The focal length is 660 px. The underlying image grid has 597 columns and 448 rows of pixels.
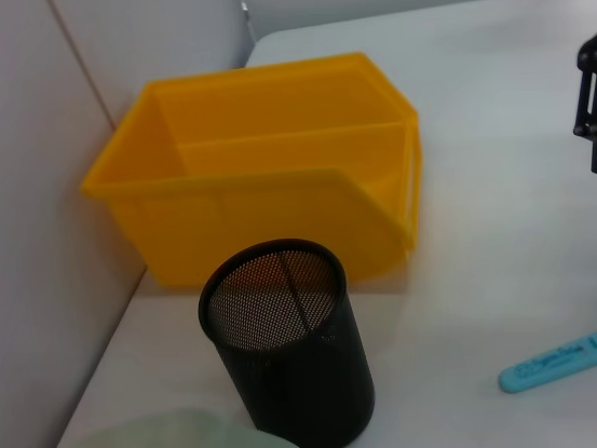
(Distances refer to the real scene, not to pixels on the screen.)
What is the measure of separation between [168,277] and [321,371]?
0.210 meters

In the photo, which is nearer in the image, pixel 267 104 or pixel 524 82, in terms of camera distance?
pixel 267 104

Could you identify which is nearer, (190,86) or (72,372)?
(72,372)

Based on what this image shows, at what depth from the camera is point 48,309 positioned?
1.453 feet

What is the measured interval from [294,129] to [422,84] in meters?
0.188

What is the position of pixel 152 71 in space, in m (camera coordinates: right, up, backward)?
(-0.131, 0.137, -0.589)

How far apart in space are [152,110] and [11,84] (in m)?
0.136

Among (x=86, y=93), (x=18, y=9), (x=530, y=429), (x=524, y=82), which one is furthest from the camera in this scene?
(x=524, y=82)

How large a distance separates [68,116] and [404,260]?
0.842 feet

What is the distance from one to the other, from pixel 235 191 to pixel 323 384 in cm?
14.2

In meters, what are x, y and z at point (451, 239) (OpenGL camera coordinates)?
(0.115, -0.011, -0.495)

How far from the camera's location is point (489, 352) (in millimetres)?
415

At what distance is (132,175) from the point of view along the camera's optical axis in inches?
19.49

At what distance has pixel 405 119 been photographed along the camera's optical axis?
515 mm

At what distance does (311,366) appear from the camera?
337mm

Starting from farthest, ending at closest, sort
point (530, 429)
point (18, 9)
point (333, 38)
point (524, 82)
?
point (333, 38), point (524, 82), point (18, 9), point (530, 429)

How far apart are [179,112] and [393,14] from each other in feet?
1.182

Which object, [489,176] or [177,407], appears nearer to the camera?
[177,407]

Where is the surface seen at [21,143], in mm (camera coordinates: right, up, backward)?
(-177, 52, -421)

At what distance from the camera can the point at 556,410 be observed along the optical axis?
1.236ft

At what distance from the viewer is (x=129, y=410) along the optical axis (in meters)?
0.448

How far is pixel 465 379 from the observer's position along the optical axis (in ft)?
1.328

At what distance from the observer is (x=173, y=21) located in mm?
642
